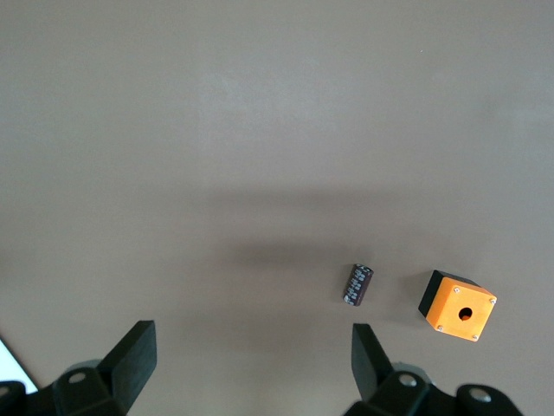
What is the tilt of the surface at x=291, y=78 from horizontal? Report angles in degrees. 0°
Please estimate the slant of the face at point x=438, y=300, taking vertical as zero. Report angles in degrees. 2°
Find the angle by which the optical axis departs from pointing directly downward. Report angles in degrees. 11°
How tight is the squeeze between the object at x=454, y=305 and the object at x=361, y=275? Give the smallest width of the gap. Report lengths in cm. 9.7 cm
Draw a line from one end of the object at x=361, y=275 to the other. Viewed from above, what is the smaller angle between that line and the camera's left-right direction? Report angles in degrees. 71°
